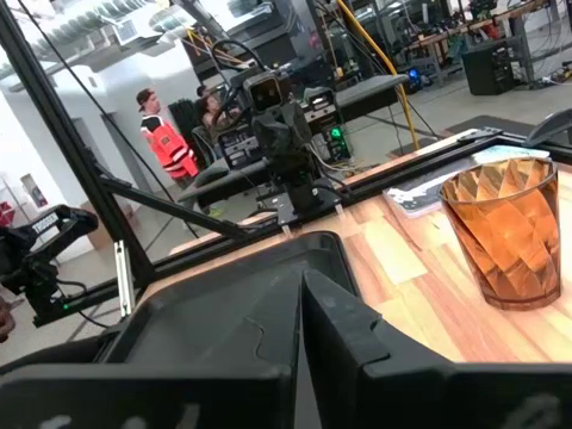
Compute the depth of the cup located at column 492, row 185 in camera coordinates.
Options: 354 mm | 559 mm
354 mm

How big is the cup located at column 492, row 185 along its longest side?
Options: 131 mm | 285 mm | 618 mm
131 mm

